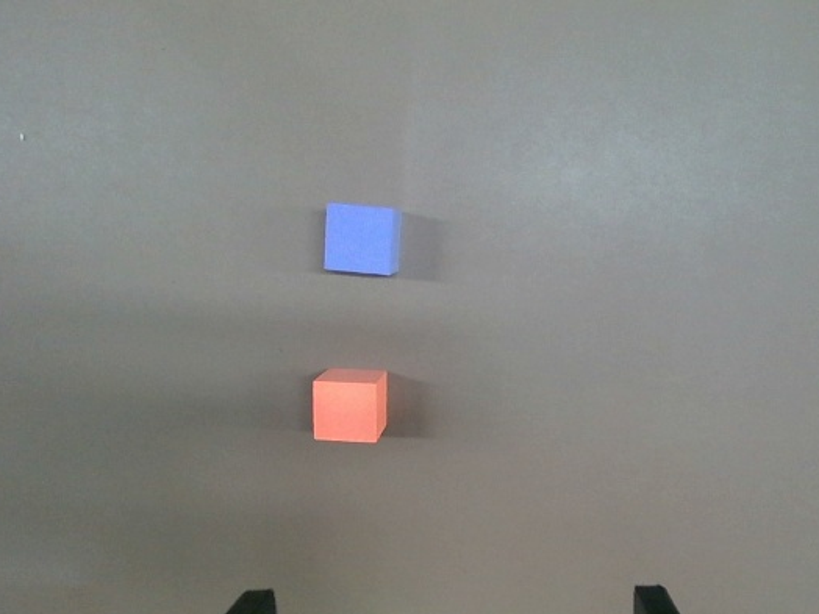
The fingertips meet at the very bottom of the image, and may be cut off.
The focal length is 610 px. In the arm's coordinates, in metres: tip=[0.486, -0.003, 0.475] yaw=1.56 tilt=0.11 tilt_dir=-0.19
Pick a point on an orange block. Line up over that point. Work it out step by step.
Orange block: at (347, 397)
Spot straight below the gripper: (490, 333)
Offset right in the picture ≈ -0.136 m
Offset up in the picture ≈ -0.052 m
Picture right, in the arm's axes = (cos(yaw), sin(yaw)) = (cos(1.56), sin(1.56)) = (0.011, 1.000)
Picture up, in the arm's axes = (-sin(yaw), cos(yaw)) = (-1.000, 0.011)
Move = offset right · picture right + offset up · picture up = -0.136 · (0.011, 1.000) + (-0.052) · (-1.000, 0.011) = (0.051, -0.137) m
Goal = tip + move = (0.486, -0.003) + (0.051, -0.137) = (0.537, -0.140) m
Length of the move = √(0.051² + (-0.137)²) = 0.146 m
Already lined up (within 0.02 m)? 0.146 ≥ 0.02, so no
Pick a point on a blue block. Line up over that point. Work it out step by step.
Blue block: at (361, 233)
Spot straight below the gripper: (490, 333)
Offset right in the picture ≈ -0.113 m
Offset up in the picture ≈ 0.101 m
Picture right, in the arm's axes = (cos(yaw), sin(yaw)) = (cos(1.56), sin(1.56)) = (0.011, 1.000)
Picture up, in the arm's axes = (-sin(yaw), cos(yaw)) = (-1.000, 0.011)
Move = offset right · picture right + offset up · picture up = -0.113 · (0.011, 1.000) + 0.101 · (-1.000, 0.011) = (-0.102, -0.112) m
Goal = tip + move = (0.486, -0.003) + (-0.102, -0.112) = (0.384, -0.115) m
Length of the move = √((-0.102)² + (-0.112)²) = 0.151 m
Already lined up (within 0.02 m)? 0.151 ≥ 0.02, so no
